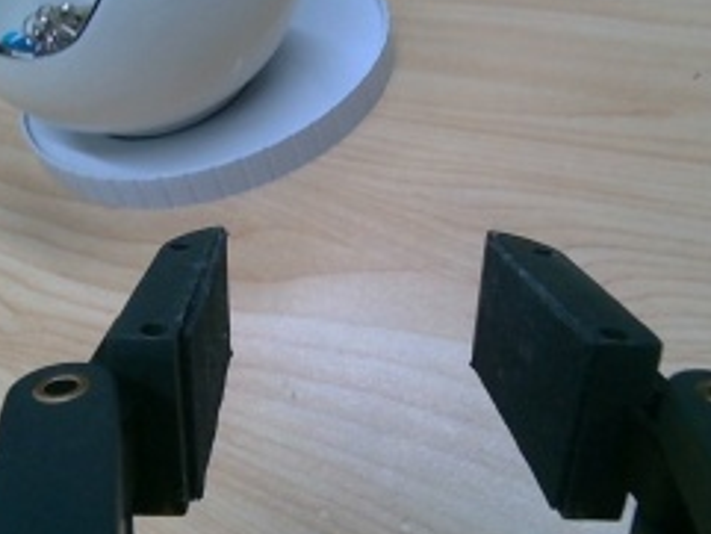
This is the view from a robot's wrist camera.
(1) Please tell me the depth of the bowl at (122, 19) as seen from the camera.
Solution: About 179 mm.
(2) From the camera's point of view, is pixel (629, 302) or pixel (473, 128) farther away?
Solution: Pixel (473, 128).
(3) Can you tell me whether pixel (107, 87) or pixel (429, 22) is closer to the camera?
Solution: Pixel (107, 87).
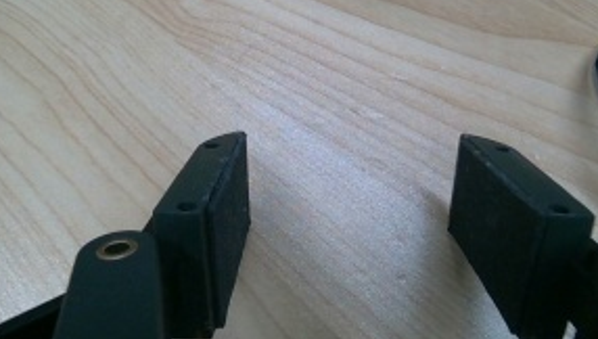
(4) Please tell me the depth of pixel (36, 143) as seen from the camera.
Solution: About 122 mm.
(5) From the camera's point of view, is pixel (323, 256) or pixel (458, 34) farther away?
Solution: Pixel (458, 34).
(6) Can you tell me whether pixel (538, 178) or pixel (402, 88) is closer to the camera?
Solution: Pixel (538, 178).
